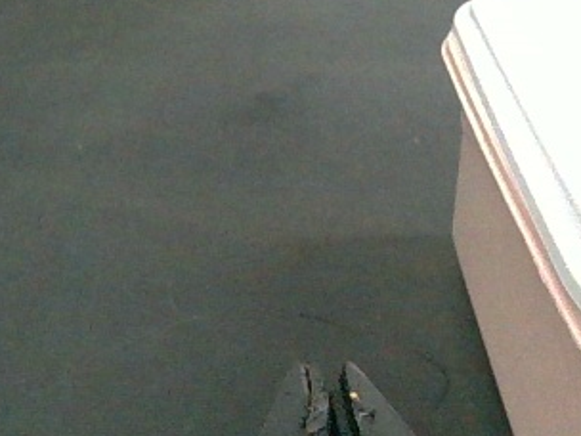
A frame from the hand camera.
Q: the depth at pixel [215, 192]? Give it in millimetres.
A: 566 mm.
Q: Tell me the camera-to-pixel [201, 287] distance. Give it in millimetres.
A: 466 mm.
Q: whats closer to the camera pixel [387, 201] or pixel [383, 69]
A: Pixel [387, 201].
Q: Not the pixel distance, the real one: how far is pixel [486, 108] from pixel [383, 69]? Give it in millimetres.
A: 437 mm.
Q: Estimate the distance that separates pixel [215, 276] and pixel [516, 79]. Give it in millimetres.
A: 220 mm.
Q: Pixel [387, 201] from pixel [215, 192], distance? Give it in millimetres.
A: 125 mm.
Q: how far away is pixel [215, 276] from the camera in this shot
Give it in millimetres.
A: 476 mm.
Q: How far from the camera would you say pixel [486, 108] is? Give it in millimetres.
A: 355 mm.
